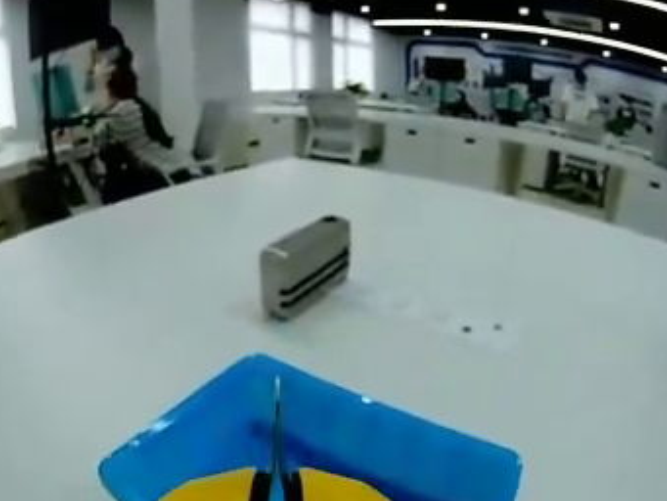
Operator: Of point 423,263 and point 263,482, which is a longer way from the camera? Answer in a sentence.
Robot: Point 423,263 sits farther back.
Operator: does point 343,437 sit further than 100 millimeters away from the lens
Yes or no?
Robot: yes
Operator: Of point 433,85 and point 263,390, which one is farther from the camera? Answer in a sentence.
Robot: Point 433,85 is deeper.
Operator: Depth to point 398,476, please. Tell me briefly.
Robot: 202 millimeters from the camera.
